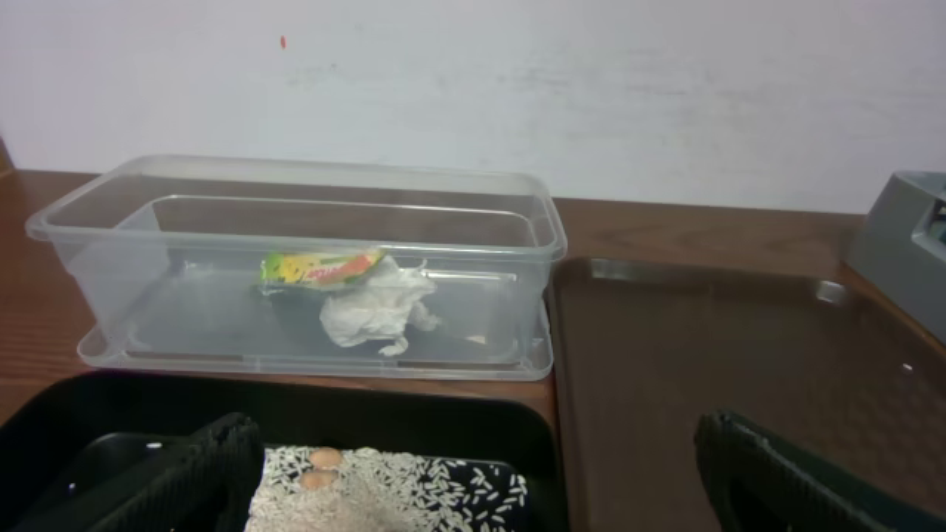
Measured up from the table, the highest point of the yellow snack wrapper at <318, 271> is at 9 centimetres.
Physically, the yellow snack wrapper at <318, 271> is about 7 centimetres in length.
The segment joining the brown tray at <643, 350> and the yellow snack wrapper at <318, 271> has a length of 25 centimetres.
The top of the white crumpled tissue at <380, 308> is 7 centimetres above the table.
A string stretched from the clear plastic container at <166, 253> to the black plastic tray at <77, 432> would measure 11 centimetres.
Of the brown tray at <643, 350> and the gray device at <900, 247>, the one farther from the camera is the gray device.
